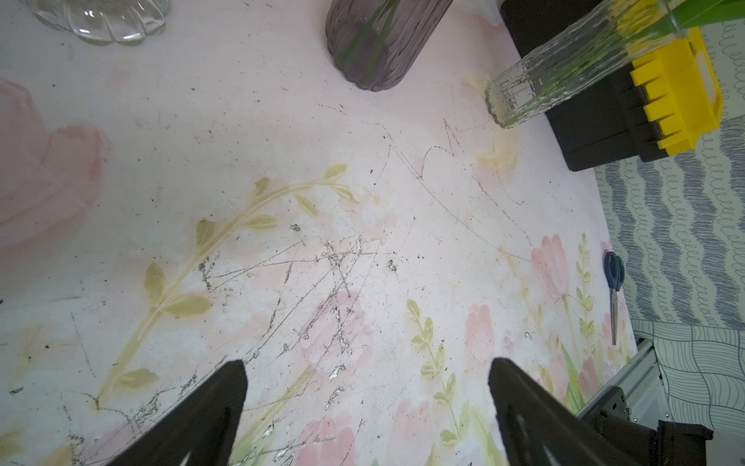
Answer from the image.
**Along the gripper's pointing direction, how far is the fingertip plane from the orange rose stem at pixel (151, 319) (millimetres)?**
74

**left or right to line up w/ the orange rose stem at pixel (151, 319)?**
left

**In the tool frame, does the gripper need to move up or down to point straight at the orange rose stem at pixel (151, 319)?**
down

